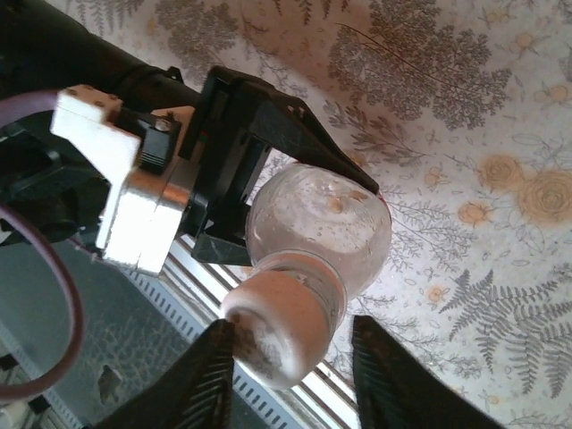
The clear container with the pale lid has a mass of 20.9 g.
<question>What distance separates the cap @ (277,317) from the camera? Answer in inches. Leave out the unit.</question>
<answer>3.5</answer>
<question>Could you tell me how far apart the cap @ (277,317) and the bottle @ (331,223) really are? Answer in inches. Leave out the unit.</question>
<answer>2.6</answer>
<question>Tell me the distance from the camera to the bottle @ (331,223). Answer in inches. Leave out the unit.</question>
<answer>5.7</answer>
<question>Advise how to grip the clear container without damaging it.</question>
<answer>Hold it gently, without squeezing hard</answer>
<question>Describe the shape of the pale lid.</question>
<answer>Short, round cylinder</answer>
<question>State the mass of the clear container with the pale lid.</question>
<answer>The clear container with the pale lid has a mass of 20.9 g.</answer>
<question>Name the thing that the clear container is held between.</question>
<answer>The black gripper's fingers</answer>
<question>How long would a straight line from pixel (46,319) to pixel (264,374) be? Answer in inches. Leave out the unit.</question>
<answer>26.8</answer>
